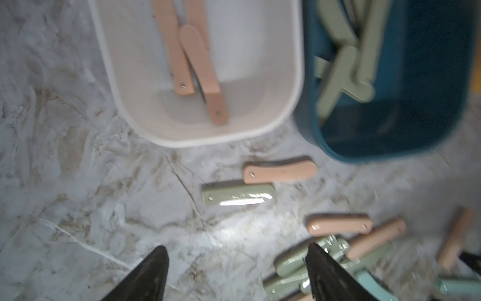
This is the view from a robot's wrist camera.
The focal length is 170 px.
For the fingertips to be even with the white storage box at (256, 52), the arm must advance 17 cm.
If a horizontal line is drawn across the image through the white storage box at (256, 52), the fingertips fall below it.
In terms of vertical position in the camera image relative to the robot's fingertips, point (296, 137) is further up.
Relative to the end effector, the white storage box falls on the right.
